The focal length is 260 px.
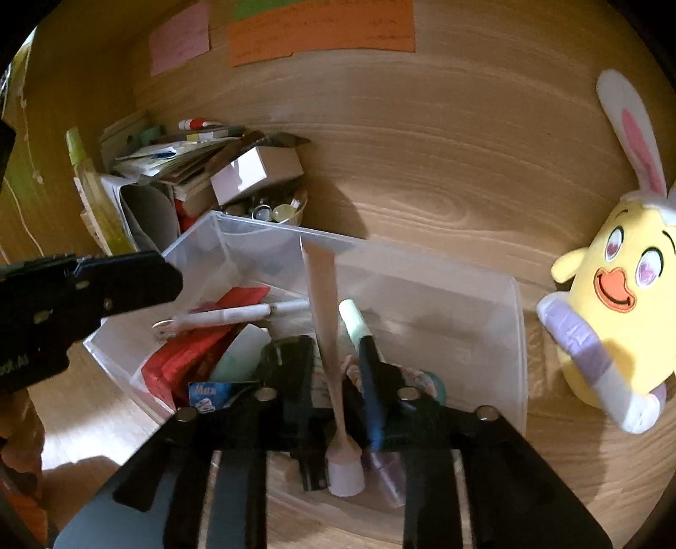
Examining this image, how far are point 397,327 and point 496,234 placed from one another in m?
0.144

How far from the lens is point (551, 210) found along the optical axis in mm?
180

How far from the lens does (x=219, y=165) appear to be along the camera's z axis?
214 millimetres

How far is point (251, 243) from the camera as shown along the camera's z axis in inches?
8.66

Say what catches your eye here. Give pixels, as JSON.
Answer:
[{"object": "pale tube", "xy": [323, 313]}]

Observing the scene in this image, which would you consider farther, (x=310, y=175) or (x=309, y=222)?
(x=309, y=222)

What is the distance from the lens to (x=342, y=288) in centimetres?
21.2

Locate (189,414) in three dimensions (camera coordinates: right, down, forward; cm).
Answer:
(-4.4, 4.1, 6.3)

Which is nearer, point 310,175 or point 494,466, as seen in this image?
point 494,466

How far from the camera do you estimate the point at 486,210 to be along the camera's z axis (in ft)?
0.715

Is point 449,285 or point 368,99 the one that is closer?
point 449,285

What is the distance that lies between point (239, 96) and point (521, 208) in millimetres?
330

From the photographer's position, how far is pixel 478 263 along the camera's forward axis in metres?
0.257

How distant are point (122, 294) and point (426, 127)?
0.248m

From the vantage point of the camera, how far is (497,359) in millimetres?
136

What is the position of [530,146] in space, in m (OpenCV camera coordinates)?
(0.173, -0.117, 0.157)

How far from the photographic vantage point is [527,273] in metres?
0.233

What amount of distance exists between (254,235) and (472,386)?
21.2 centimetres
